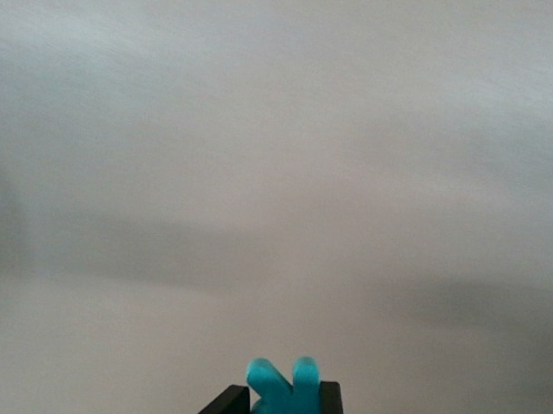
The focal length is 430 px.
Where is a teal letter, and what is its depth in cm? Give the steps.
Position in the image: (281, 413)
Endpoints: (252, 409), (320, 407)
Apparent span = sqrt((320 - 252)**2 + (409 - 407)**2) = 68 px
True span ~ 2.3 cm
Depth = focal length * true span / apparent span = 430 * 2.3 / 68 = 14.5 cm
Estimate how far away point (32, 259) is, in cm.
29.3
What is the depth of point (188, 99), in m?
0.254
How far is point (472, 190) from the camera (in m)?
0.267
